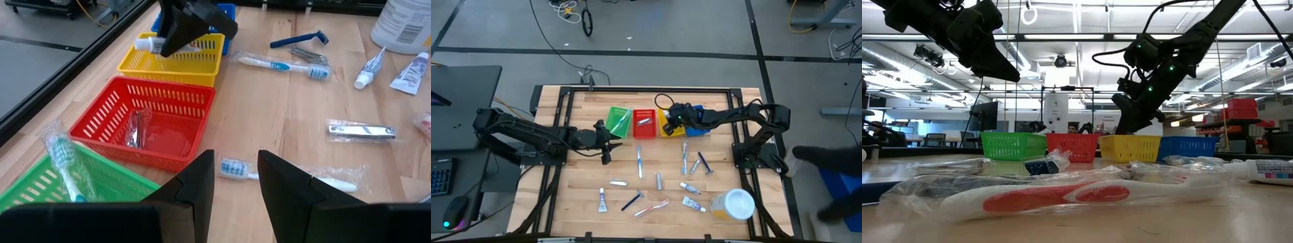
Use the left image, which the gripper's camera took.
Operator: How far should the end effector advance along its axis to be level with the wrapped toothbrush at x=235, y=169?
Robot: 0.127 metres
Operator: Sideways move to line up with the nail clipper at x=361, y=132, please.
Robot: right: 0.183 metres
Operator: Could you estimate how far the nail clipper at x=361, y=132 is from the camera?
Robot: 0.291 metres
